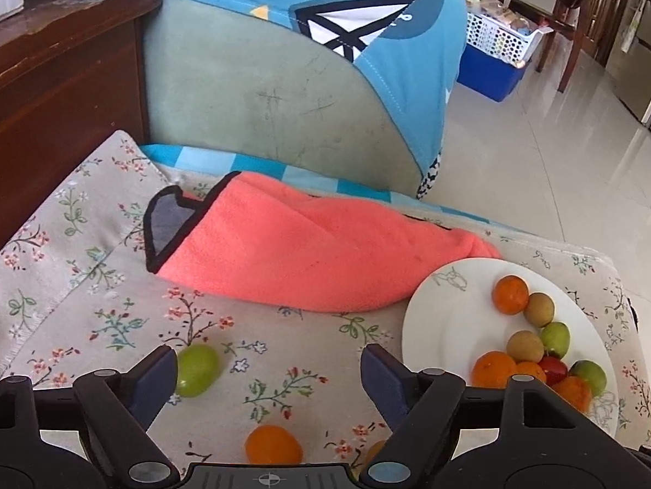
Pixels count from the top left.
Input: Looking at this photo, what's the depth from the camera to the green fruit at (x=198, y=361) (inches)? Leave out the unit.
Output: 9.3
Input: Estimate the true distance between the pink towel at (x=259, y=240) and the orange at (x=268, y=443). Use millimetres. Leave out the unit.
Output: 152
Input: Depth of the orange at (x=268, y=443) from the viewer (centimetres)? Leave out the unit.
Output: 20.2
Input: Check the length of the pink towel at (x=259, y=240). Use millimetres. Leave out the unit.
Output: 250
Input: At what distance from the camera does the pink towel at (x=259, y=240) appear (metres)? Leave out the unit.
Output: 0.306
